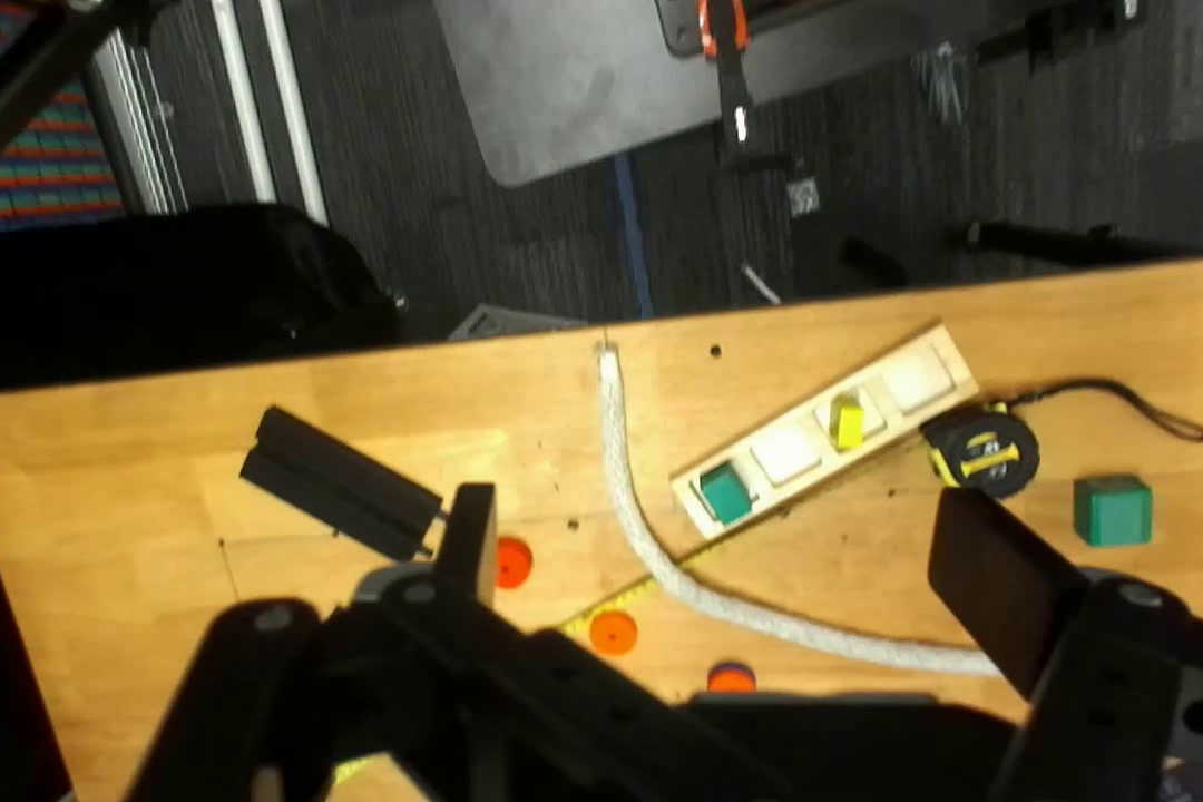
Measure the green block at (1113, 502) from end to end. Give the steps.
Real size ≈ 4.7 cm
Opposite edges: (1113, 476), (1113, 546)
Size in pixels = 546 - 476 = 70 px
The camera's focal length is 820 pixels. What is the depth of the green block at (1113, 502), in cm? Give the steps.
Distance from the camera = focal length · real size / size in pixels = 820 · 4.7 / 70 = 55.1 cm
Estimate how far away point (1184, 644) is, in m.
0.107
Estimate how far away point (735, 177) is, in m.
1.380
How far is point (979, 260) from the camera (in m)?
1.367
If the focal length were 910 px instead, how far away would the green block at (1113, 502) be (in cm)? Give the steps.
Distance from the camera = focal length · real size / size in pixels = 910 · 4.7 / 70 = 61.1 cm
